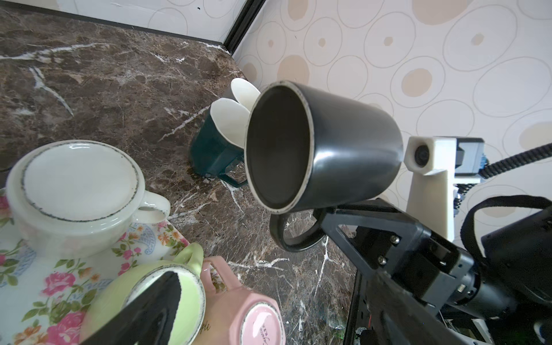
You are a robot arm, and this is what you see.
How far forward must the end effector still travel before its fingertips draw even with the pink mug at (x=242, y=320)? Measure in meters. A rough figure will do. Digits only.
0.03
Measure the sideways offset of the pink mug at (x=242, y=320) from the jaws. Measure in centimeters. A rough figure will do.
left 3
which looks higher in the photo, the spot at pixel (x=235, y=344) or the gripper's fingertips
the gripper's fingertips
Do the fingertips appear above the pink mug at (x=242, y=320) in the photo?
yes
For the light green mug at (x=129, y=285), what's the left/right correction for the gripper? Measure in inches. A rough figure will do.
left 4
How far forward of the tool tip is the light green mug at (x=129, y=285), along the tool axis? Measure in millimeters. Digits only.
24
